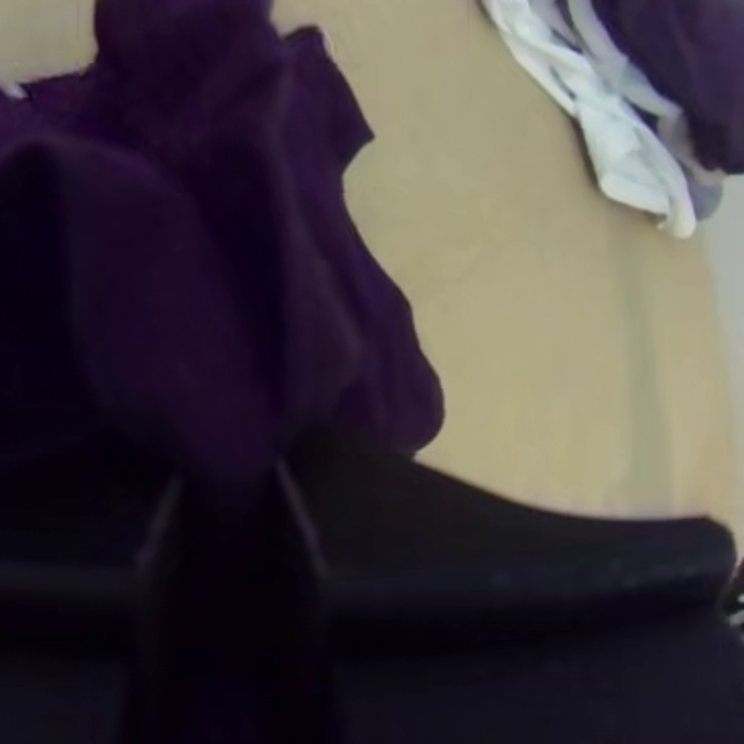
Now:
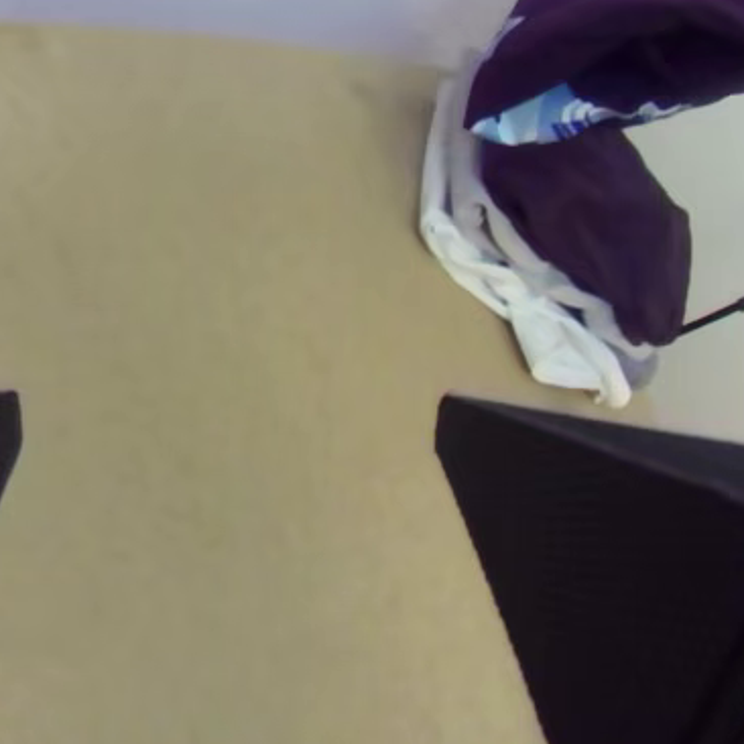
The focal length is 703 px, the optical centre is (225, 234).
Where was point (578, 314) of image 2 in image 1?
[652, 121]
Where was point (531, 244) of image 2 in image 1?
[609, 29]
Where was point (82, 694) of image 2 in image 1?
hidden
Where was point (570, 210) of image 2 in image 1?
out of view
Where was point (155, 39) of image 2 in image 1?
out of view
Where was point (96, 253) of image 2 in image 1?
out of view
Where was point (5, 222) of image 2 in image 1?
out of view
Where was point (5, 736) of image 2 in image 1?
out of view
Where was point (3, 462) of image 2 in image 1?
on the gripper
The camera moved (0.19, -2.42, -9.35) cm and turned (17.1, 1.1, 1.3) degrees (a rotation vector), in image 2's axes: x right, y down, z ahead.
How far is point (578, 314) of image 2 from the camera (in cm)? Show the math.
In image 1: (652, 121)
Lens distortion: too large to triangulate
Depth by eye ≈ 55.2 cm
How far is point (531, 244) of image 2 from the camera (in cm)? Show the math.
In image 1: (609, 29)
Lens distortion: too large to triangulate
Depth by eye ≈ 51.6 cm
